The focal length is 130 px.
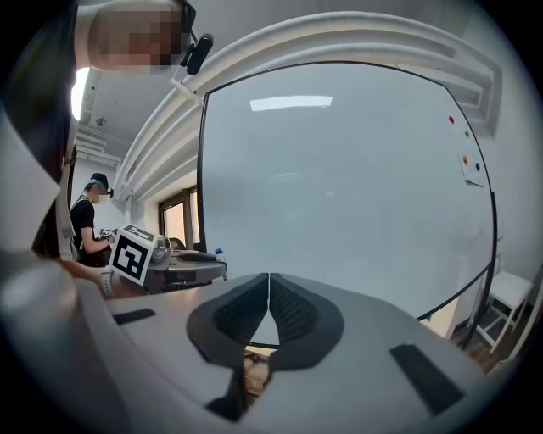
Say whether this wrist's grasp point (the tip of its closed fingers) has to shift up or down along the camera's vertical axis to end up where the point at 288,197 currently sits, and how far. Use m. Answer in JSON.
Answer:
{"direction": "up", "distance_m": 0.091}

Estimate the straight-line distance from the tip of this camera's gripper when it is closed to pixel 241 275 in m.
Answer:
0.226

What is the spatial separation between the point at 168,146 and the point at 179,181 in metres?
0.462

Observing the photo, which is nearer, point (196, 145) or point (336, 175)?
point (336, 175)

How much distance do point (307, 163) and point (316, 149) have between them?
42 mm

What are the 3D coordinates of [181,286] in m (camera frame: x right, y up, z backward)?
(-0.157, -0.125, -0.176)

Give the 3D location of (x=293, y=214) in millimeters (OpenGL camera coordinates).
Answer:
(48, -2, -279)

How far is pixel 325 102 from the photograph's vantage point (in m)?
0.272

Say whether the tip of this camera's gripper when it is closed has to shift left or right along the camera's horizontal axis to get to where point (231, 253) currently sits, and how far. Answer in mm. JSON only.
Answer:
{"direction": "left", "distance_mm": 96}

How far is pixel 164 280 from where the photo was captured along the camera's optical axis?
15.4 centimetres

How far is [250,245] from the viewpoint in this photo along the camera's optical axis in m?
0.296

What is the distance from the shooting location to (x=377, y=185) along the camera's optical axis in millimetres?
240

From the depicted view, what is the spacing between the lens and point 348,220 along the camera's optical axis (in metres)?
0.253

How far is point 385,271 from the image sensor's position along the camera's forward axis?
22.5cm

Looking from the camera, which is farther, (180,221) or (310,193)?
(180,221)

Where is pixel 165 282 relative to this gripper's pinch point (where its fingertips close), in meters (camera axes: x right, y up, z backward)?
(-0.166, -0.058, -0.049)

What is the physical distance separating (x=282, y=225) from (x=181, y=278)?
0.219 m

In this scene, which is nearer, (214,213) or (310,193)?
(310,193)

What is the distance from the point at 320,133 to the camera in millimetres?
273

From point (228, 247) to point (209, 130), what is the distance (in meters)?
0.372

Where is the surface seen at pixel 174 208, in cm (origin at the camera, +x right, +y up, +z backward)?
(-152.3, 9.3, -171.2)

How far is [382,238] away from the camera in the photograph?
23.3 cm

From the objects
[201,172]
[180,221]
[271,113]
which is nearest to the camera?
[271,113]

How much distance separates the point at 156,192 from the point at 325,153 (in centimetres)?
209.4

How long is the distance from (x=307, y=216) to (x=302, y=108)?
0.958 feet

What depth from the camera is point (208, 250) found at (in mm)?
320

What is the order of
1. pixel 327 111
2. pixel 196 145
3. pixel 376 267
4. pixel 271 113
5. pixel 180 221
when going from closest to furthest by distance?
pixel 376 267 < pixel 327 111 < pixel 271 113 < pixel 196 145 < pixel 180 221
